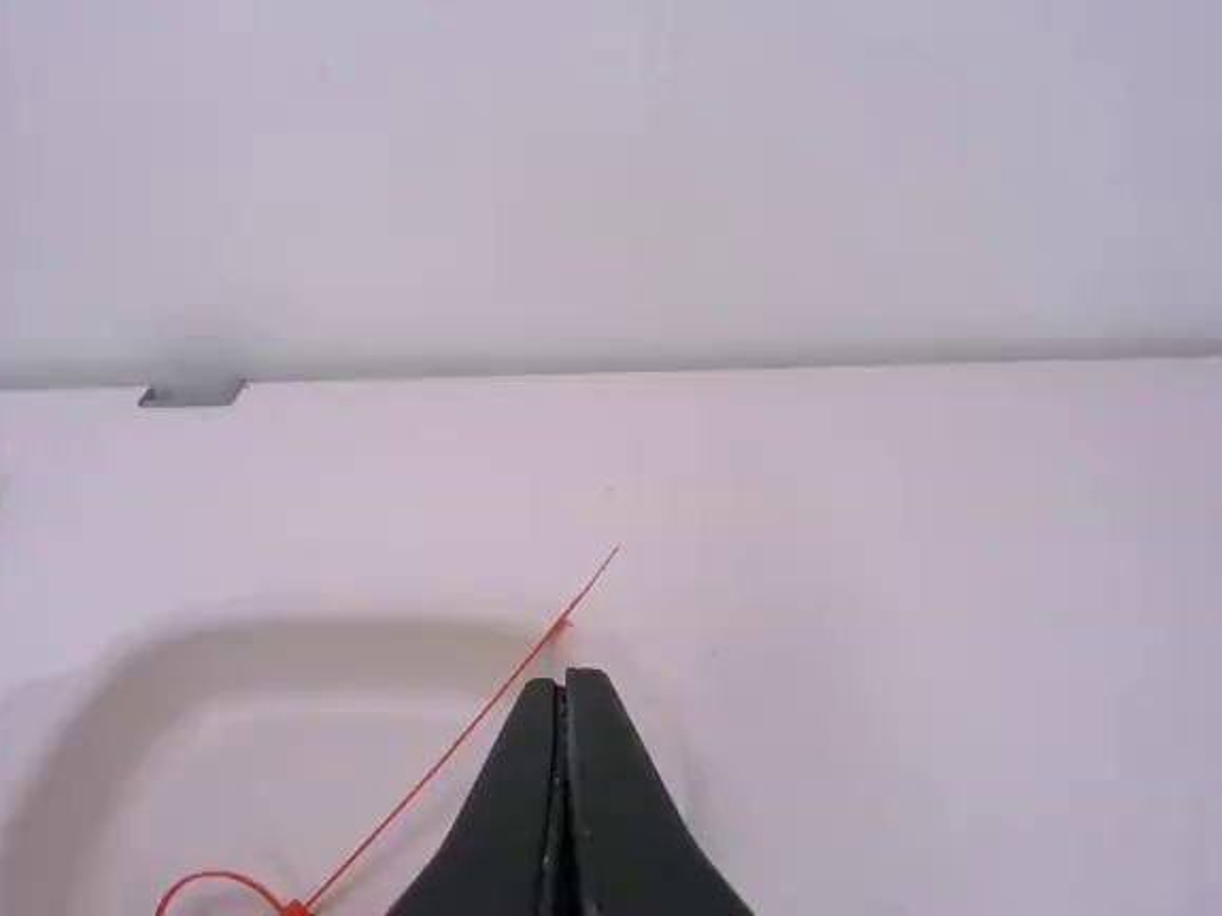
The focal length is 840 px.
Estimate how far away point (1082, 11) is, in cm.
48.9
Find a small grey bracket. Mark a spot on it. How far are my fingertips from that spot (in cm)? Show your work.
Where the fingertips would meet: at (567, 721), depth ≈ 9.5 cm
Small grey bracket: at (183, 394), depth ≈ 56.6 cm
Ahead = object depth - fingertip depth = 56.6 - 9.5 = 47.1 cm
Right of the fingertips ≈ -25.8 cm
Down from the fingertips ≈ -4.9 cm
Total distance = √(ahead² + right² + down²) = √(47.1² + (-25.8)² + (-4.9)²) = 53.9 cm
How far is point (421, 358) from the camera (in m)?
0.591
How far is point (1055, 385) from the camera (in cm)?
55.4
